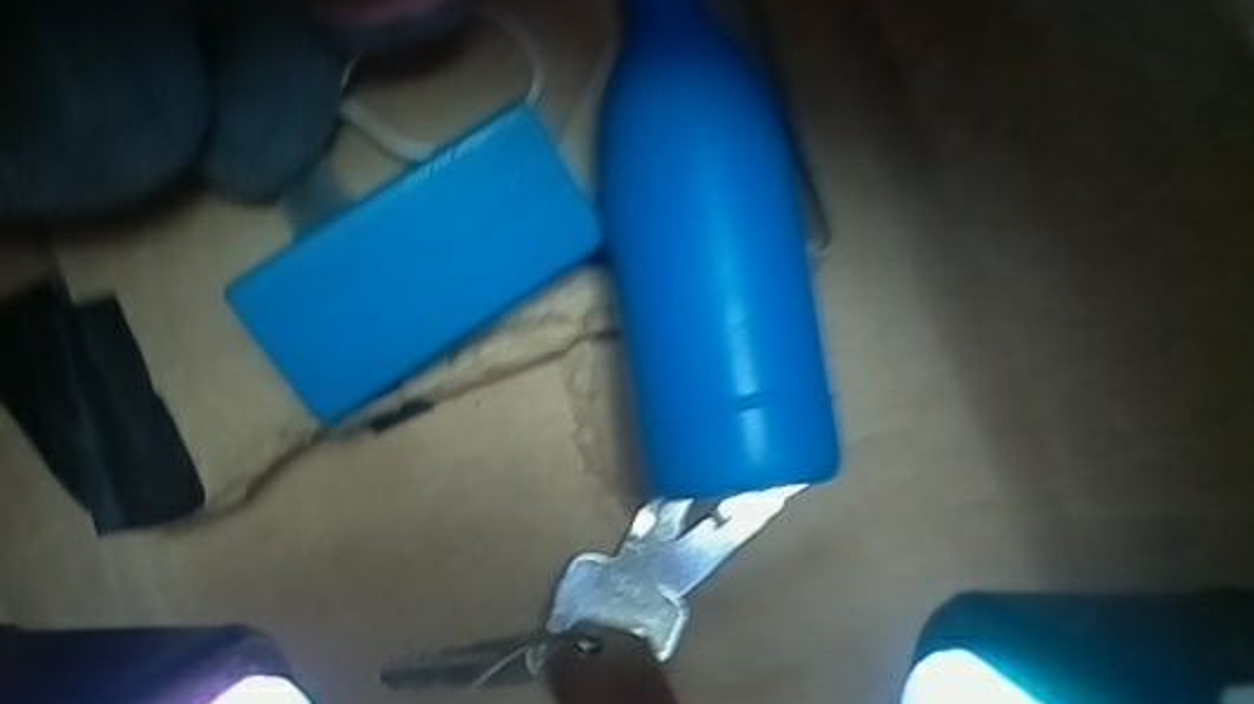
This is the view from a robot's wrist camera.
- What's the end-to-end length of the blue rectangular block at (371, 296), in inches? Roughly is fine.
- 2in
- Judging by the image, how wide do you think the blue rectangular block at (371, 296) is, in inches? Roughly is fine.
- 1in
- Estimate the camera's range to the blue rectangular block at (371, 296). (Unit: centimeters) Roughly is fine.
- 13cm
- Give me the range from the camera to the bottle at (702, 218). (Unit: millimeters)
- 120mm
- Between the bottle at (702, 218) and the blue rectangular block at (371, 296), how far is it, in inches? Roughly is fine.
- 2in
